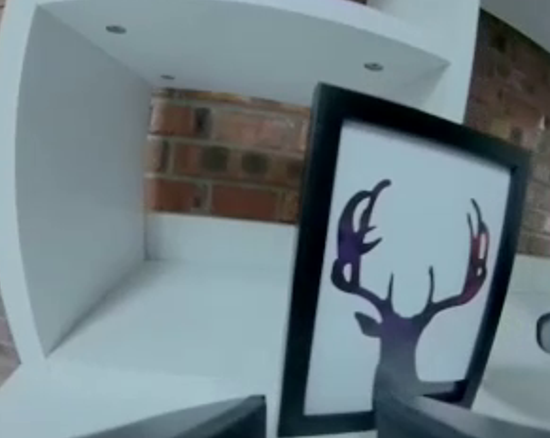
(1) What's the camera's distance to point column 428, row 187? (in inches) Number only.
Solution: 6
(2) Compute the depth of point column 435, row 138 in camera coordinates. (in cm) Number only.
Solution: 14
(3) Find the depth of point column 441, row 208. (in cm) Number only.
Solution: 15
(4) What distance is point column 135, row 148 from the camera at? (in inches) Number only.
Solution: 13
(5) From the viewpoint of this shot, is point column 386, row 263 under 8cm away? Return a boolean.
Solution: false
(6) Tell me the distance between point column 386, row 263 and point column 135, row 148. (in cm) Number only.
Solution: 30
